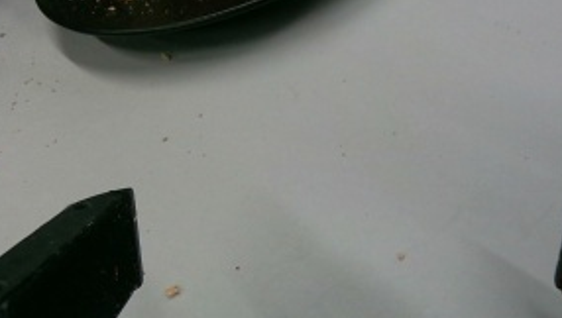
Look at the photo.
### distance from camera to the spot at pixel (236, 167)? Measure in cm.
15.4

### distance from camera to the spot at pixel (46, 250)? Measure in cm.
6.7

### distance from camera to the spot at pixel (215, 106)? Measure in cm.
17.7

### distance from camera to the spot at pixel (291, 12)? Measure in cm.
20.5

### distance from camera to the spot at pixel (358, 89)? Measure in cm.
16.3

